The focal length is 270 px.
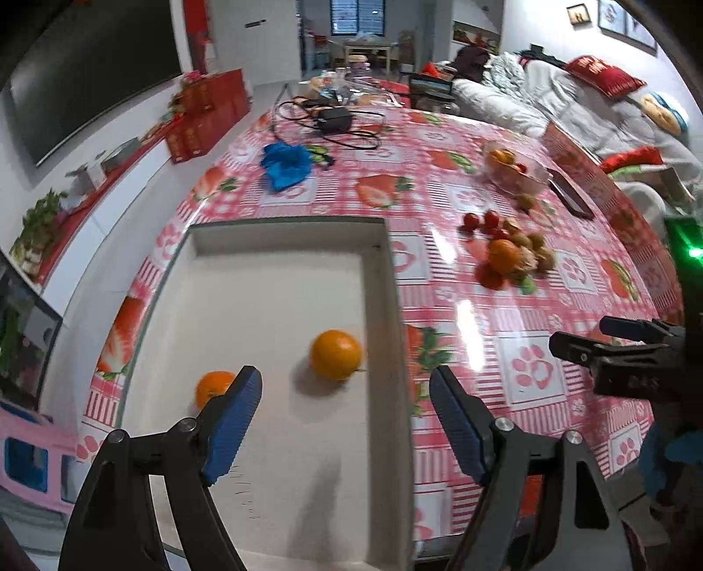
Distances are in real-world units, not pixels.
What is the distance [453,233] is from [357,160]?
0.203 metres

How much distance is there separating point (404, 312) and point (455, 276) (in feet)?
0.230

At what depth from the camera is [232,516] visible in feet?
0.421

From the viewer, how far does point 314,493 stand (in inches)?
5.65

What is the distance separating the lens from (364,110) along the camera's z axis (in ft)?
1.802

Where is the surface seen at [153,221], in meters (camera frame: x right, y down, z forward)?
(-1.089, -0.448, 1.210)

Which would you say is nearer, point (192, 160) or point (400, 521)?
point (400, 521)

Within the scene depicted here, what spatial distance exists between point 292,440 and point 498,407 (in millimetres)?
157

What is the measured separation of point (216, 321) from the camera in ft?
0.726

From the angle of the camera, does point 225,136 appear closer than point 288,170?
No

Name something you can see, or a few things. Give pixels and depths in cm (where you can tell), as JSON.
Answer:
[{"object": "worktop", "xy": [505, 316], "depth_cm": 22.2}, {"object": "white tray", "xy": [281, 233], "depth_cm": 25.9}, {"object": "clear bowl", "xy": [516, 169]}]

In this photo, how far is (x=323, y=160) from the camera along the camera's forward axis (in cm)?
38.7

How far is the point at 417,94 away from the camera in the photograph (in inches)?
30.91

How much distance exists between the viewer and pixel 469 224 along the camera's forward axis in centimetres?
28.1

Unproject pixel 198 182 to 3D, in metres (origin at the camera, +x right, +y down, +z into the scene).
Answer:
(-0.198, -0.160, 0.304)

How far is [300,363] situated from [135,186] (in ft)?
6.275

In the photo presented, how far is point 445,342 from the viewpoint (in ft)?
0.689

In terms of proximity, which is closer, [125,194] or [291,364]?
[291,364]
